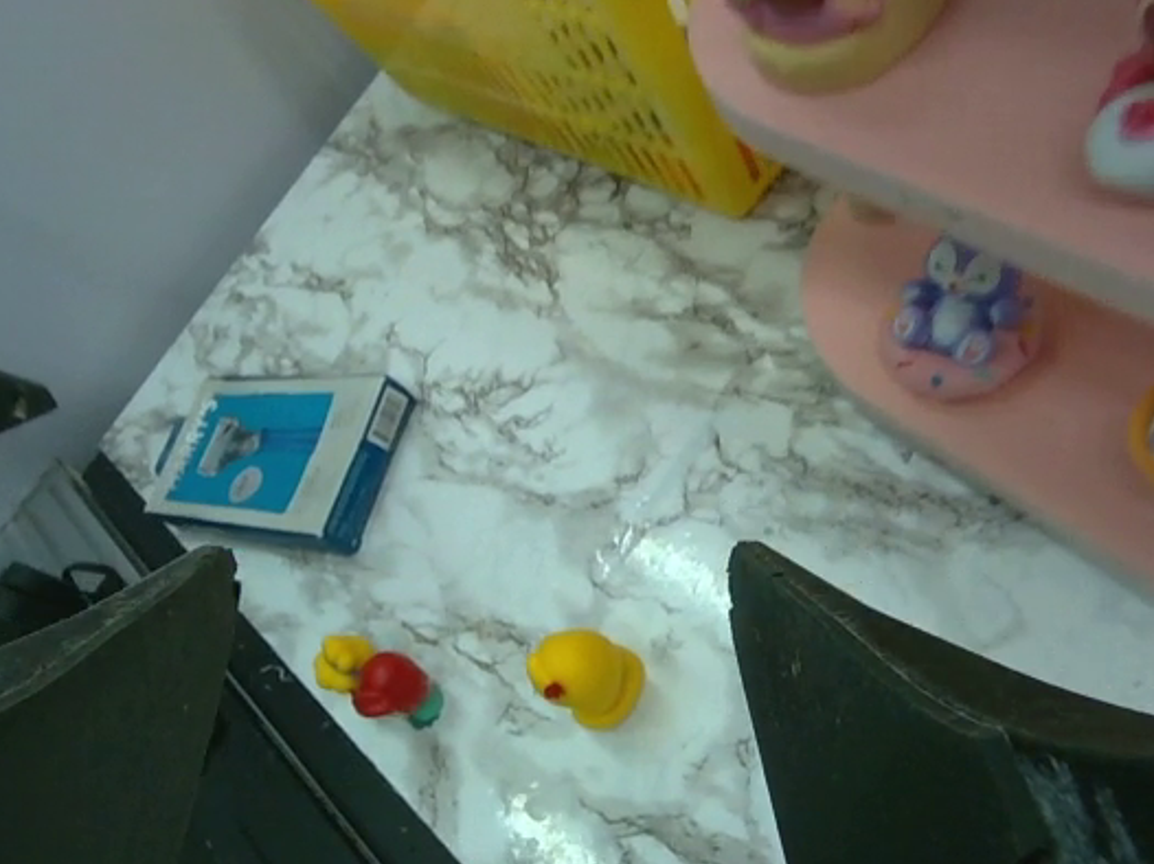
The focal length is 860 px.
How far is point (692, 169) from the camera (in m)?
0.47
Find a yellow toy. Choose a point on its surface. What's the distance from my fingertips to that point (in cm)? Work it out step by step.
Where the fingertips would meet: pixel (479, 561), depth ~ 14.9 cm
Yellow toy: pixel (589, 674), depth ~ 36.9 cm
Forward = object depth - fingertip depth = 36.9 - 14.9 = 22.0 cm
Right of the fingertips ~ 3.8 cm
Down from the fingertips ~ 7.7 cm
Straight-line distance = sqrt(forward**2 + right**2 + down**2) = sqrt(22.0**2 + 3.8**2 + 7.7**2) = 23.6 cm
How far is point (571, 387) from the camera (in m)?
0.51
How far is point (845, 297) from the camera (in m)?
0.41
